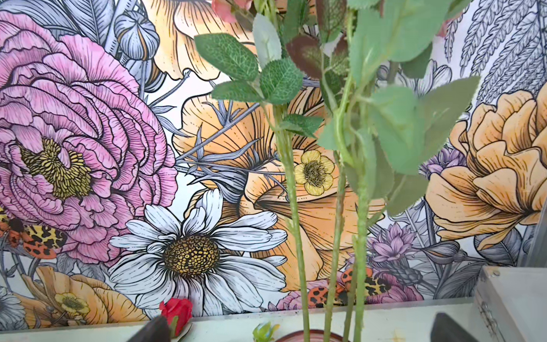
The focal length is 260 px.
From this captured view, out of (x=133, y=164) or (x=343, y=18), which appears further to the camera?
(x=133, y=164)

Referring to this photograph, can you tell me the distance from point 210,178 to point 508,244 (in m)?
0.488

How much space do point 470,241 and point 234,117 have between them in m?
0.414

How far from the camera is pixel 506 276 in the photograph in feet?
0.862

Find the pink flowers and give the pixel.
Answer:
(298, 214)

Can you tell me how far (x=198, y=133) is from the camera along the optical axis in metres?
0.377

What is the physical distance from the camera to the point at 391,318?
1.391 feet

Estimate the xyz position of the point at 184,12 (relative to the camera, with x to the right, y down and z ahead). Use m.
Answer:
(-0.102, -0.172, 0.320)

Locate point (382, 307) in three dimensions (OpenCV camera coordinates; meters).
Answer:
(0.200, 0.233, 0.458)

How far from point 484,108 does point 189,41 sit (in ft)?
1.248

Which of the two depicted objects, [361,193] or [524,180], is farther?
[524,180]

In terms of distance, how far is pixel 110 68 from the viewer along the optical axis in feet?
1.171

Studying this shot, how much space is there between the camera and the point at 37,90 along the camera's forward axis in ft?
1.249

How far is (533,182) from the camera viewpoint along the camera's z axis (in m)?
0.343

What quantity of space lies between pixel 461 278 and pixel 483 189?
0.167 m

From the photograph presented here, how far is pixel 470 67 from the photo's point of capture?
29.7cm

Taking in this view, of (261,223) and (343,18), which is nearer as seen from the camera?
(343,18)

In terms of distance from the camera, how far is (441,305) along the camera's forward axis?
0.423 meters
